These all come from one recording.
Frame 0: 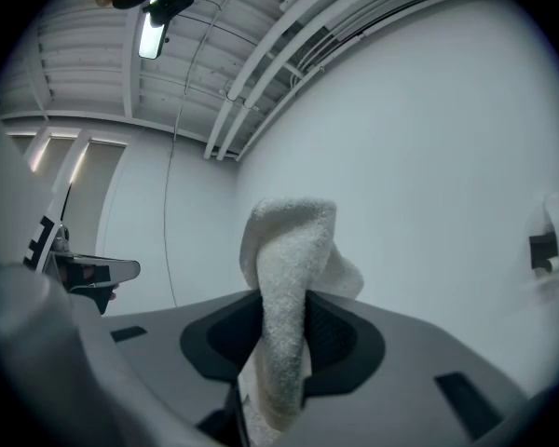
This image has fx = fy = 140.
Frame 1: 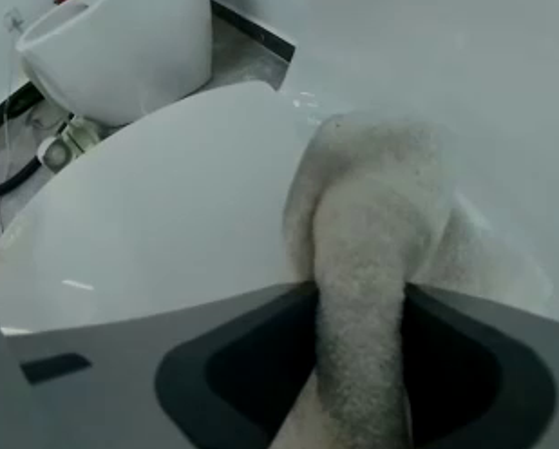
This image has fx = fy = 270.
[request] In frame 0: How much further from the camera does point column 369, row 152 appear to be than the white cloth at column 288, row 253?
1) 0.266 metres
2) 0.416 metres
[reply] 2) 0.416 metres
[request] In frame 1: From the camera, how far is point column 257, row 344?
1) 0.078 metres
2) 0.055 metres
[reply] 1) 0.078 metres
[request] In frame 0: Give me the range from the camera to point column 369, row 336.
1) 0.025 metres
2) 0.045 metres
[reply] 2) 0.045 metres
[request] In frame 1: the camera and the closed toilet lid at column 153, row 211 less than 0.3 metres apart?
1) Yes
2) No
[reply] 1) Yes
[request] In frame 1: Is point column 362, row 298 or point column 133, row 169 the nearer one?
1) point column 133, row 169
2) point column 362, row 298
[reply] 2) point column 362, row 298
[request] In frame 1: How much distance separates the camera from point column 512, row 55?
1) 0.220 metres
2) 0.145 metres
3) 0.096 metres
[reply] 3) 0.096 metres
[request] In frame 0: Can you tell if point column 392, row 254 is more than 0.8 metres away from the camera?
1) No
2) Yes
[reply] 1) No
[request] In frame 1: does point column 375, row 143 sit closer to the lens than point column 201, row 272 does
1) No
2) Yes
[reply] 2) Yes
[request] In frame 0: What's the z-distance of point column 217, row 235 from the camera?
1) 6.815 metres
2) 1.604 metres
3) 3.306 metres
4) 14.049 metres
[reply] 2) 1.604 metres
